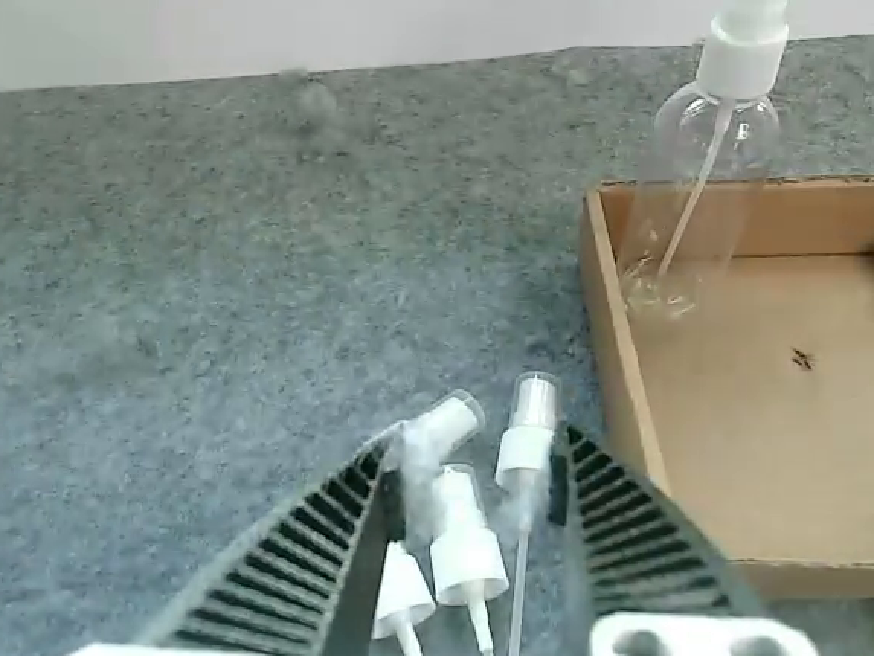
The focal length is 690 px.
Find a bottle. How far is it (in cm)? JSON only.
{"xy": [714, 130], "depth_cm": 21.6}
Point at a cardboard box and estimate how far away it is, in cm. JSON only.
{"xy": [800, 464], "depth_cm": 24.4}
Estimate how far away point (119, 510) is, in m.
0.239
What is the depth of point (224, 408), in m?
0.263
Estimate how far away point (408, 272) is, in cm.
30.3
